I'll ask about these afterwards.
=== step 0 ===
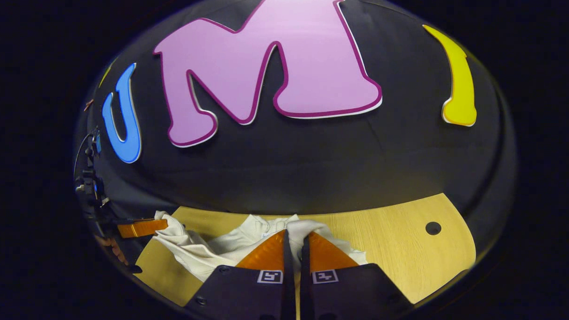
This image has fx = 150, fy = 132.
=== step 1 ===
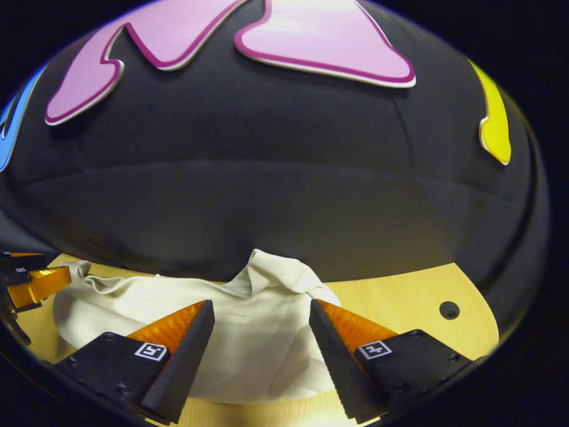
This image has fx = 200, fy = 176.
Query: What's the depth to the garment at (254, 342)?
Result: Approximately 19.1 cm.
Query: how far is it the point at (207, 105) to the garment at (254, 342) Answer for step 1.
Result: Approximately 28.5 cm.
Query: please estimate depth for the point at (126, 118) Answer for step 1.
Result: Approximately 10.6 cm.
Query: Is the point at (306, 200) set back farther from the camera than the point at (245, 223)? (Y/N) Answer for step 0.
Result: N.
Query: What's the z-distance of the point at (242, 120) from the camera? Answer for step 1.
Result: Approximately 13.2 cm.
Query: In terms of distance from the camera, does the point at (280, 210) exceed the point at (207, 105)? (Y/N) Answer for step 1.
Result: Y.
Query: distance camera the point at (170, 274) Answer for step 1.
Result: Approximately 27.7 cm.
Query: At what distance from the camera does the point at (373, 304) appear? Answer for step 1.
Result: Approximately 27.6 cm.
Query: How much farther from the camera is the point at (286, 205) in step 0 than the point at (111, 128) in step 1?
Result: 27.3 cm.
